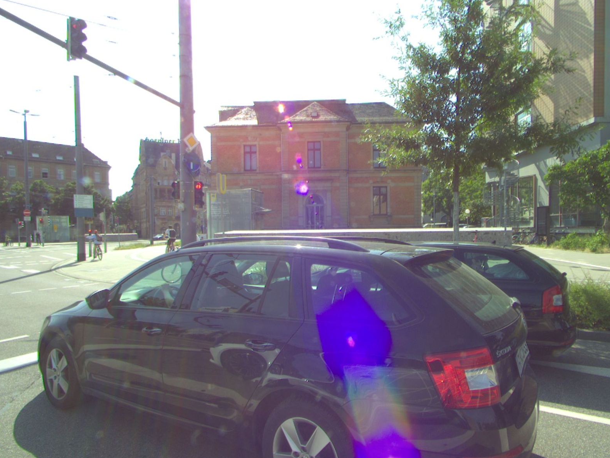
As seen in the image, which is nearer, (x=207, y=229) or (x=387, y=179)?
(x=207, y=229)

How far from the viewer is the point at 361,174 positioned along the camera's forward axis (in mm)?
35871

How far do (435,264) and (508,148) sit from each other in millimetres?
5172

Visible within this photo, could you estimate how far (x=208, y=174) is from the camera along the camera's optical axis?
3678cm

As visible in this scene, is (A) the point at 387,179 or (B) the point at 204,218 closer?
(B) the point at 204,218

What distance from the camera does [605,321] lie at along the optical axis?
5.56 metres

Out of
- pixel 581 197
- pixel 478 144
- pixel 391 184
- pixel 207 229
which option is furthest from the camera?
pixel 391 184

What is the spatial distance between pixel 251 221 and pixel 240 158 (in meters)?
11.5

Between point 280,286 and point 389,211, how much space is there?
3336cm

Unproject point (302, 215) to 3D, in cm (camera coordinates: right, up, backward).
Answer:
(-20, 122, -3552)

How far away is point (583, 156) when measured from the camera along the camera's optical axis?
587 centimetres

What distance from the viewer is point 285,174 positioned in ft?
117

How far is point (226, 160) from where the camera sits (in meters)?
37.0

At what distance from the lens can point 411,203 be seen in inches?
1396

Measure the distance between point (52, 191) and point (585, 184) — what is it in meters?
81.8

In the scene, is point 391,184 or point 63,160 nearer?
point 391,184

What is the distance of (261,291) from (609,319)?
5.51m

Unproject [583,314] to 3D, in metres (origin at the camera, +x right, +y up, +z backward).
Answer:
(4.43, -1.31, -5.85)

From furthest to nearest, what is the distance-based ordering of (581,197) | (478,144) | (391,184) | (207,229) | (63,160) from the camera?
(63,160) > (391,184) > (207,229) > (581,197) > (478,144)

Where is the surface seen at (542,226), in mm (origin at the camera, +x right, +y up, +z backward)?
(15653, 142, -24413)

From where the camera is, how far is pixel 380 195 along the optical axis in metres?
36.0

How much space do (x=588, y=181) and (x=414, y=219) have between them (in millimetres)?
15427

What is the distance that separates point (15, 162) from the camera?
76.8 meters
